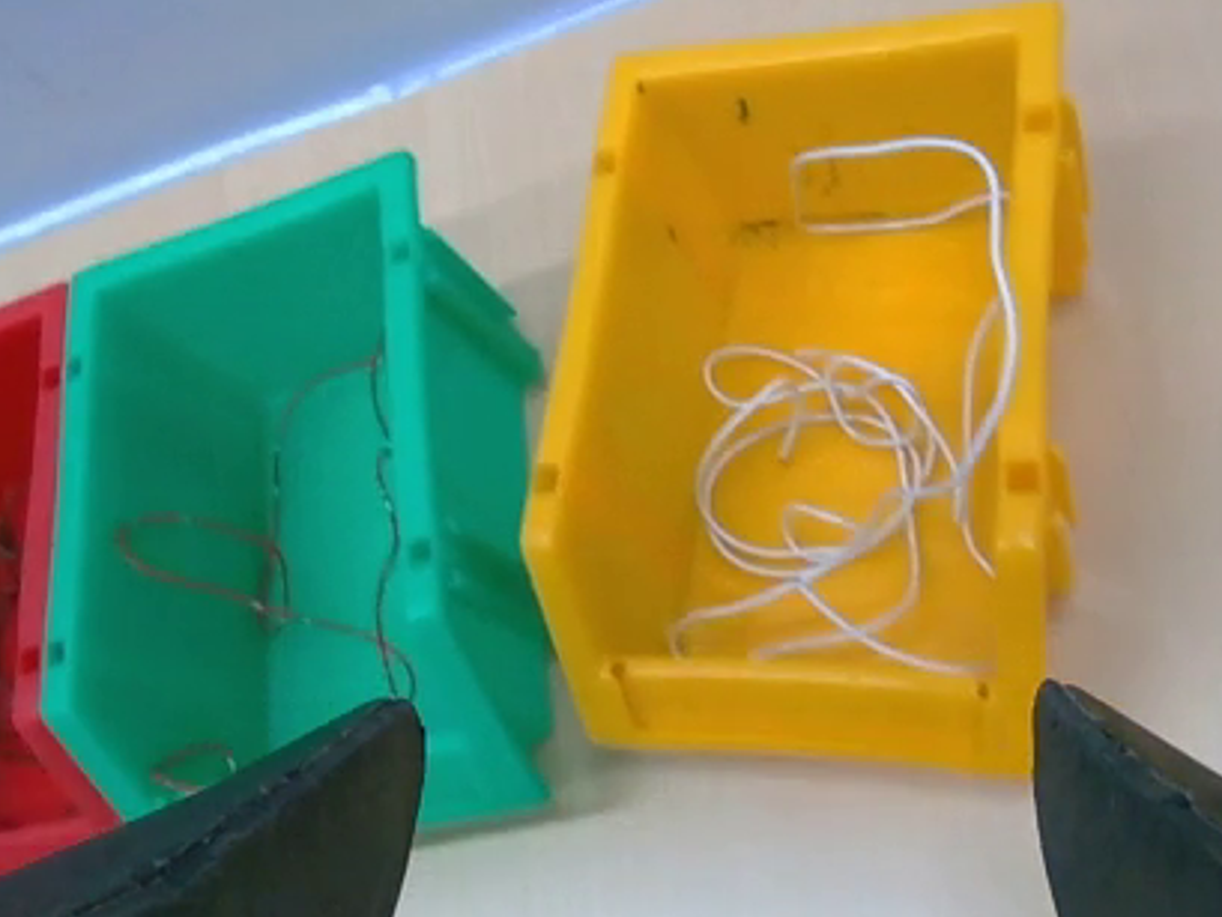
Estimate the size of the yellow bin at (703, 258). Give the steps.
Real size ≈ 18.0 cm
Edge pixels: (785, 749), (824, 33)
Size in the image = sqrt((824 - 785)^2 + (749 - 33)^2) = 717 px
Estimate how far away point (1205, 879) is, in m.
0.09
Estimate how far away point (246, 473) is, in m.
0.40
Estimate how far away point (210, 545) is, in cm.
37.0
